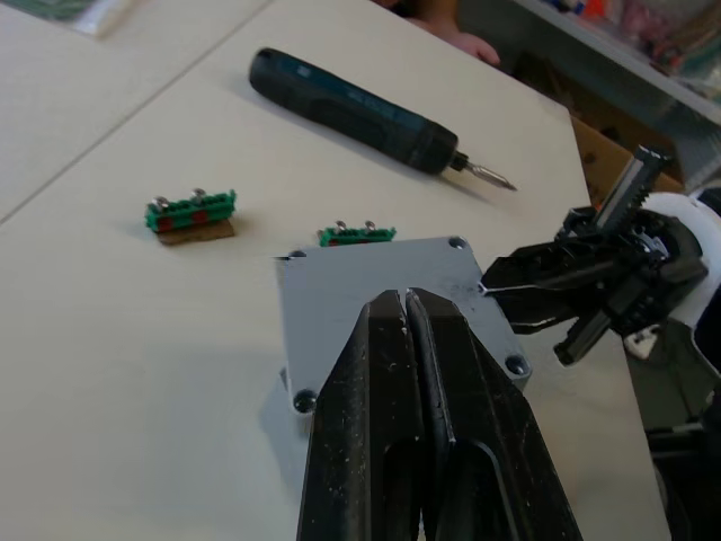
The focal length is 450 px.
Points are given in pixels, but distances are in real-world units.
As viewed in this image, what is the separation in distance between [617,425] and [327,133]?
0.292 meters

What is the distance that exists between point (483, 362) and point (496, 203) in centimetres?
33.8

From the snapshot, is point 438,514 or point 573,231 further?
point 573,231

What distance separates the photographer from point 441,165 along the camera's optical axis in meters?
0.356

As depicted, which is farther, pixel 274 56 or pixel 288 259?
pixel 274 56

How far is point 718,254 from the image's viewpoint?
19.3cm

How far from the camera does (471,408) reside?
0.061 meters

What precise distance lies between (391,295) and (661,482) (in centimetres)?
29.1

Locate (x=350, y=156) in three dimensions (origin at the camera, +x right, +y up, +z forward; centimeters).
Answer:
(-0.7, 8.8, 34.5)

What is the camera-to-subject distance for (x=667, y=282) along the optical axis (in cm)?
17.8

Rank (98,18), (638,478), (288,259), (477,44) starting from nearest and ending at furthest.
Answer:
1. (288,259)
2. (638,478)
3. (98,18)
4. (477,44)

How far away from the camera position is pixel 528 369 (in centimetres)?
14.4

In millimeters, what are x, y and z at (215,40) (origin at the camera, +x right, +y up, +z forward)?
(-121, 191, 368)

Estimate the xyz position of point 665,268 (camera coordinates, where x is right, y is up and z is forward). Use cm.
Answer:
(12.5, 0.0, 18.0)

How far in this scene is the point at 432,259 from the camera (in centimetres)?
17.5

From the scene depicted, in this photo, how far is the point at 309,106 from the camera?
1.108 ft

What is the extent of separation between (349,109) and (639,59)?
118.6 centimetres

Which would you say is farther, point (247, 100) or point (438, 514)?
point (247, 100)

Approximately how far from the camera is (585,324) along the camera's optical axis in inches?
7.78

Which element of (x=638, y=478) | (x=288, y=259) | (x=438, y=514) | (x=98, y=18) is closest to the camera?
(x=438, y=514)

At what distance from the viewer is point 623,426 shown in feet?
0.938

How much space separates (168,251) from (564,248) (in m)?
0.194
